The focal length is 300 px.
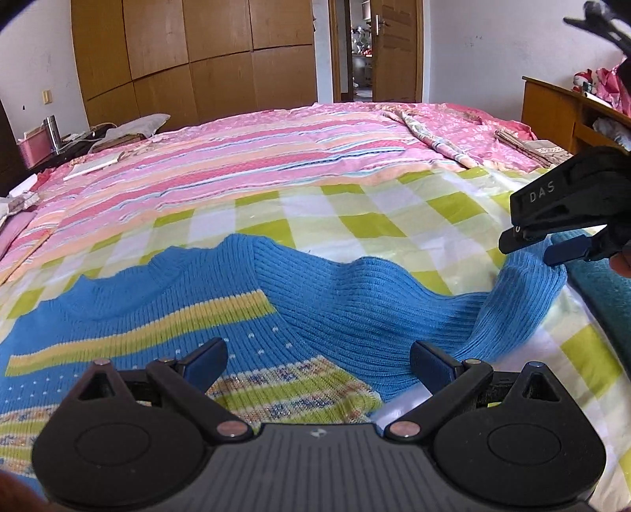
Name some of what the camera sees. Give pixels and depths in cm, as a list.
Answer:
- small blue sweater (166, 315): 20.4 cm
- pink striped quilt (252, 158): 50.2 cm

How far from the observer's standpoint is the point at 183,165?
53.1 cm

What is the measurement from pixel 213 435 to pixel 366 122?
0.74 meters

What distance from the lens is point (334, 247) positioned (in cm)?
26.4

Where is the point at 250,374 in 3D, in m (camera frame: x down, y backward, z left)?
(0.061, -0.167, 0.040)

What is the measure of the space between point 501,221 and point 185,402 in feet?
1.14

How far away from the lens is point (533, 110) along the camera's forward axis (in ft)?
3.19

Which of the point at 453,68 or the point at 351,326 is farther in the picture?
the point at 453,68

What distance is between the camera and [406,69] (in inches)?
84.15

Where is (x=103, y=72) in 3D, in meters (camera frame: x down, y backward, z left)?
(-1.379, -1.243, 1.472)

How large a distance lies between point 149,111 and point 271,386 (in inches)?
84.91

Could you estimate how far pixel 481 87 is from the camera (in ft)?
5.69

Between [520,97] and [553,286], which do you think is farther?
[520,97]

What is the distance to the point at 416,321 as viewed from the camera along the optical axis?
0.18 metres

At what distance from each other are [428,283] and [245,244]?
15.5cm

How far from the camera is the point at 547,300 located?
178mm

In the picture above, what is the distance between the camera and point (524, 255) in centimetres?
21.0

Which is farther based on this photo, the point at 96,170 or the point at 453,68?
the point at 453,68
